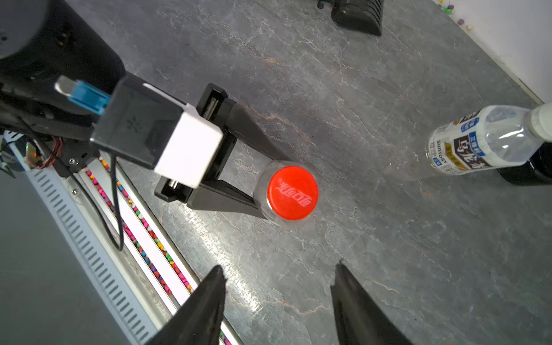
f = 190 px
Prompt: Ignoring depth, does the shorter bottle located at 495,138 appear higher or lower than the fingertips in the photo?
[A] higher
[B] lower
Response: A

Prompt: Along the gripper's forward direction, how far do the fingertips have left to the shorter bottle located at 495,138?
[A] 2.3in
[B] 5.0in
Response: B

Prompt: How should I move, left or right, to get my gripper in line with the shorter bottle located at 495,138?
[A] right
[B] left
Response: A

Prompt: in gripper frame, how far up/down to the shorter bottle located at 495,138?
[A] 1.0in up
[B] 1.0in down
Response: A

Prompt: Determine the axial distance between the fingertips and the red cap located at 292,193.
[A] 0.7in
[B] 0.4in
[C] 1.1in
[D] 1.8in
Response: C

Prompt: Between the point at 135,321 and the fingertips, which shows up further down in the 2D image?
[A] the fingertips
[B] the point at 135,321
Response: B

